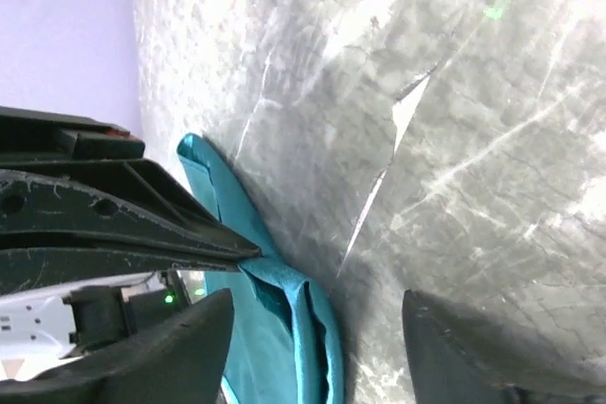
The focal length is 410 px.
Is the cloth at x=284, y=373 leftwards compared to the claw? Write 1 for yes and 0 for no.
1

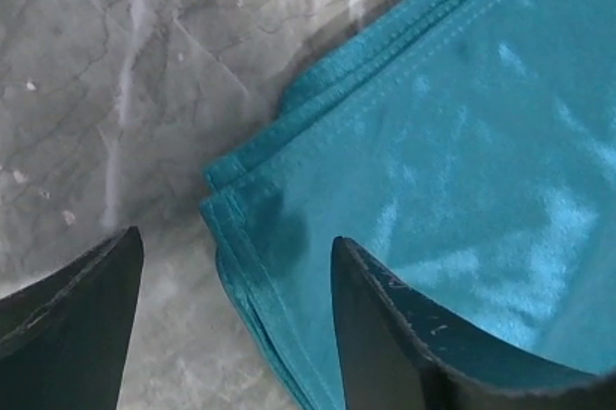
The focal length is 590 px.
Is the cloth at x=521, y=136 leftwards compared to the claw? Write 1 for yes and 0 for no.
0

